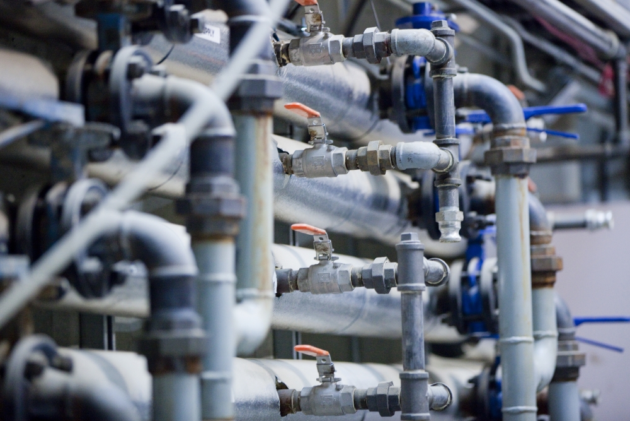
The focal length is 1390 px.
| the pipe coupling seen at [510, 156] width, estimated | 0.1 m |
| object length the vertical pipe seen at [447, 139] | 0.4 m |
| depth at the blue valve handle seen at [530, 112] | 2.9 m |
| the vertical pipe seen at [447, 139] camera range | 2.5 m |
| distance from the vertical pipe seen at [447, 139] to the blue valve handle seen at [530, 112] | 0.5 m |
